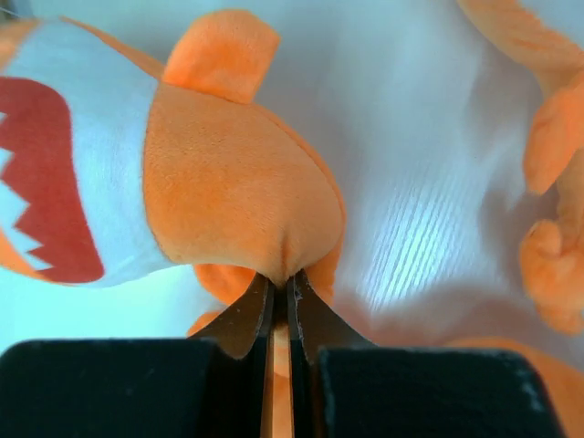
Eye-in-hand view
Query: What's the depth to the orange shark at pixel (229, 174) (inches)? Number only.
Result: 4.8
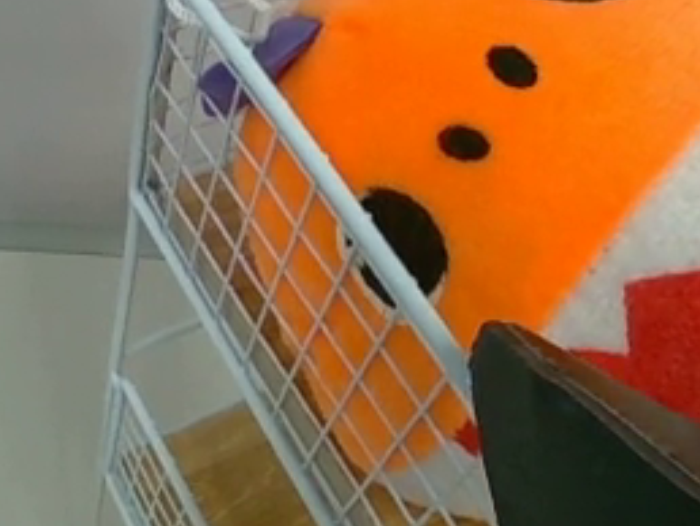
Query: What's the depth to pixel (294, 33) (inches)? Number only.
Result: 7.2
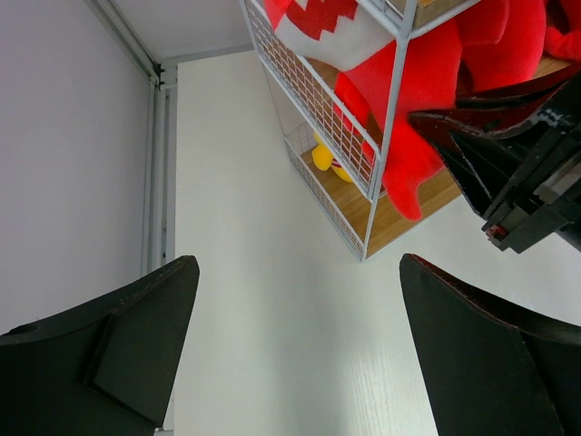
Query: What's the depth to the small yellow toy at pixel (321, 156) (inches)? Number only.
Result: 18.7
